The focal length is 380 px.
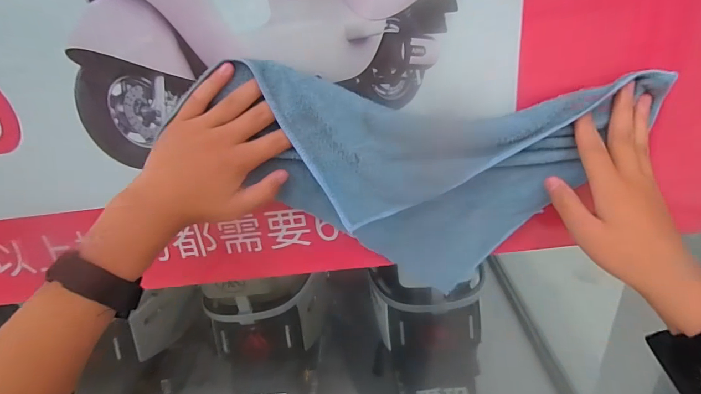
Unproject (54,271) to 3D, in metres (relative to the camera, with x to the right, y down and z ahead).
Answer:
(-0.220, 0.056, 0.283)

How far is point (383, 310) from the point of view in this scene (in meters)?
1.222

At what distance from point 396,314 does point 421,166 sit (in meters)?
0.951

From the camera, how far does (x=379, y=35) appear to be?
13.64 inches

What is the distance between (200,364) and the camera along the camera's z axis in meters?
1.768

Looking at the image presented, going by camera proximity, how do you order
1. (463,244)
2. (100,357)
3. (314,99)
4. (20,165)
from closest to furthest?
(314,99) → (463,244) → (20,165) → (100,357)

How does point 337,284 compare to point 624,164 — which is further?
point 337,284

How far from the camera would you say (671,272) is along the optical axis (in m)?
0.305

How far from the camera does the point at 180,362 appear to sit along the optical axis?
1764 millimetres

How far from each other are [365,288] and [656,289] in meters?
1.378

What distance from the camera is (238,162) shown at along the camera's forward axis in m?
0.335

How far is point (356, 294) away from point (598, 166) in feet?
4.526

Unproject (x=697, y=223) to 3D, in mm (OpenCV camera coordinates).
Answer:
(388, 29, 424)

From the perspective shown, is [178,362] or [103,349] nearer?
[103,349]

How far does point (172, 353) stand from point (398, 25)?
1892 mm

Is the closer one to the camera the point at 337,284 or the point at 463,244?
the point at 463,244

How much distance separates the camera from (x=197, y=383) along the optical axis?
1748 millimetres

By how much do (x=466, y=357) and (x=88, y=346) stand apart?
1.196 meters

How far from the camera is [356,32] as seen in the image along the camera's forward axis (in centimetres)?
34.4

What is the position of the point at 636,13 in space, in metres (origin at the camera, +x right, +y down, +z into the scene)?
(0.302, -0.195, 0.401)

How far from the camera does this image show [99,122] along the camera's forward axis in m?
0.377

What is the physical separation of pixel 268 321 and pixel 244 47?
3.899 feet

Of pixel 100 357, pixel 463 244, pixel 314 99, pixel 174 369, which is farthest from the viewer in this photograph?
pixel 174 369
